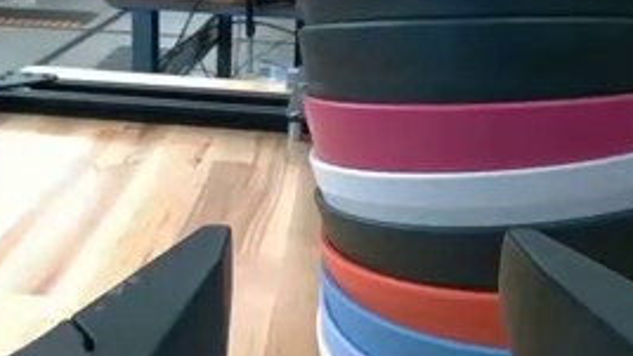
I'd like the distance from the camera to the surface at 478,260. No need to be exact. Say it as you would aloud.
Nine inches.

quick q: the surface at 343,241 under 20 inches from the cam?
Yep.

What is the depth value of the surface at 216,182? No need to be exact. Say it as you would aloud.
Twenty-five inches.

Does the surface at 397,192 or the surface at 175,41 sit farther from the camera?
The surface at 175,41.

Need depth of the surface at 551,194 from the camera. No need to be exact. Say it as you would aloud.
Nine inches.

